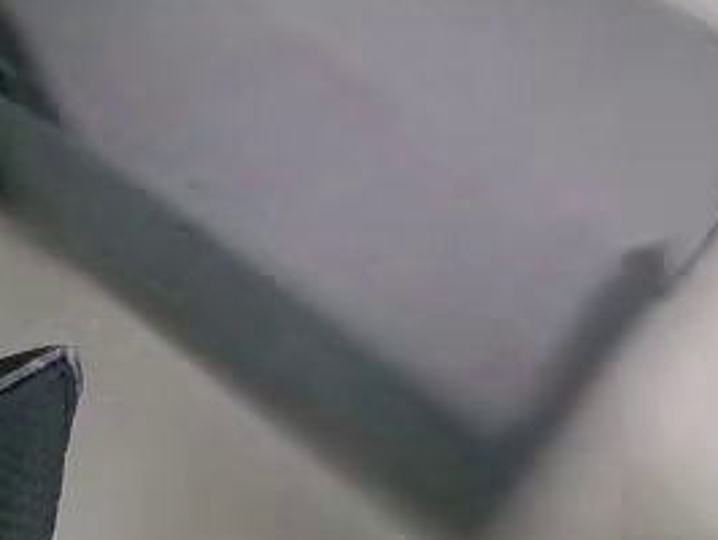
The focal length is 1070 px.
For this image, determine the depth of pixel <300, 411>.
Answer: ~20.9cm
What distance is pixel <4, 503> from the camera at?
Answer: ~8.4cm
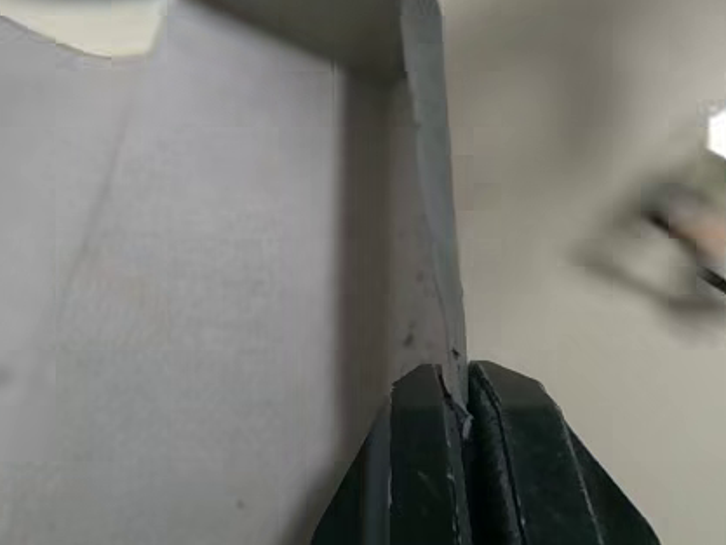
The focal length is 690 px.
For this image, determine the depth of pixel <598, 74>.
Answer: ~19.6cm
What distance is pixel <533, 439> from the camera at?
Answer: ~6.9cm
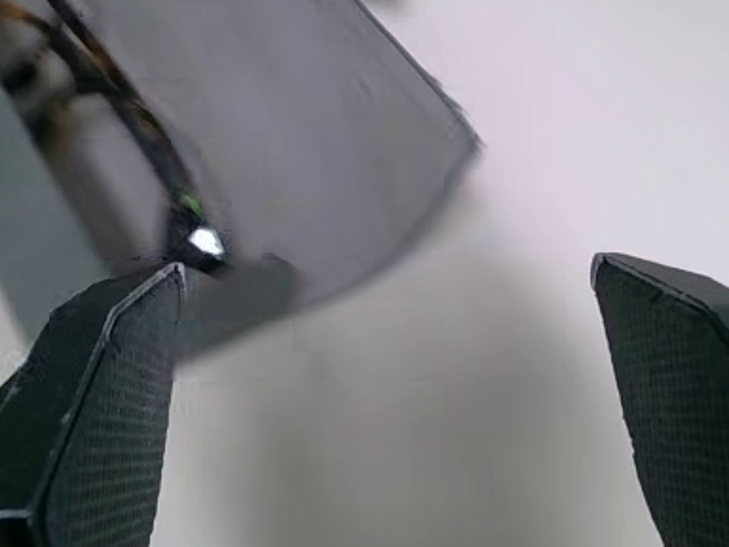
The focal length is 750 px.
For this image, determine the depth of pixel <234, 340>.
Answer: ~17.6cm
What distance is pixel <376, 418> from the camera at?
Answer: ~17.4cm
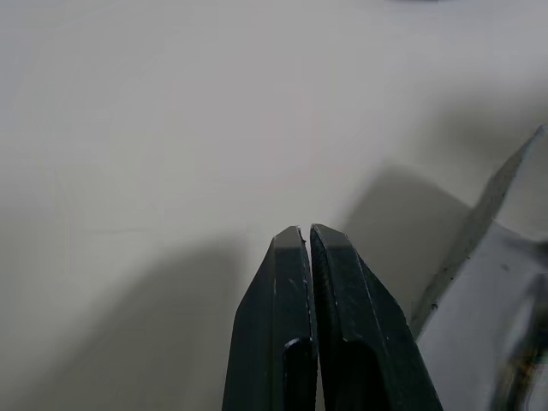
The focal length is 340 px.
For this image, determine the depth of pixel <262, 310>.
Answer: ~6.6cm
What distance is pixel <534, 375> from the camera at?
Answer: ~11.5cm
